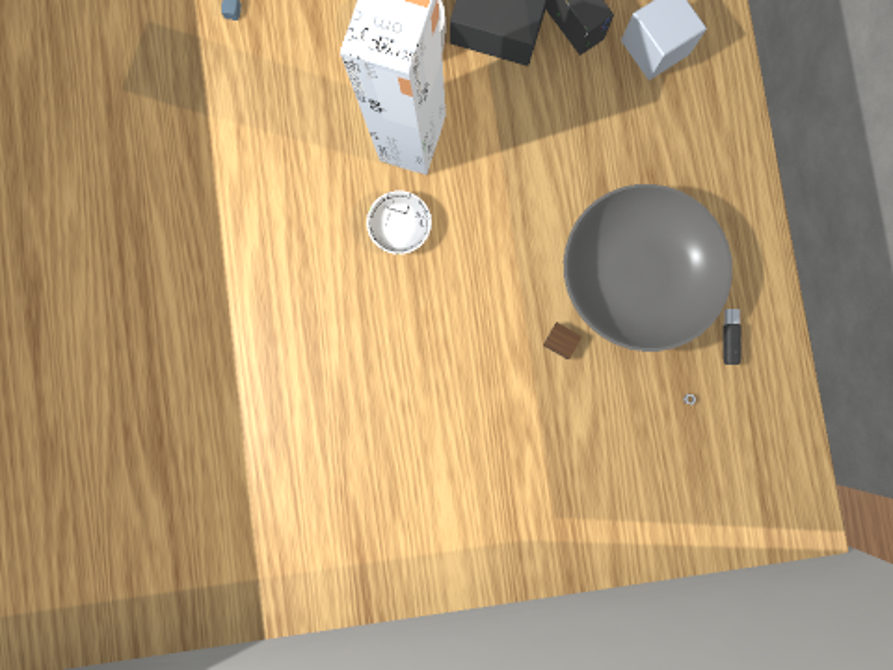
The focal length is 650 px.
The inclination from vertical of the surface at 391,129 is 0 deg.
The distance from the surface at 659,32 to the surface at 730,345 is 30.2cm.
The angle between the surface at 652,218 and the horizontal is 34 deg.
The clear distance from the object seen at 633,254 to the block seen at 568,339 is 1.6cm.
